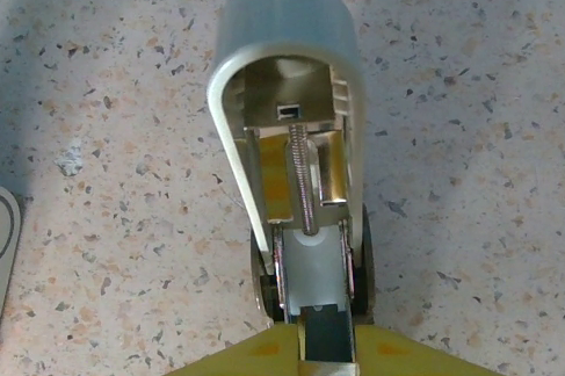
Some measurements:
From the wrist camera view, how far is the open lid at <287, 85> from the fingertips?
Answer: 2.2 inches, roughly.
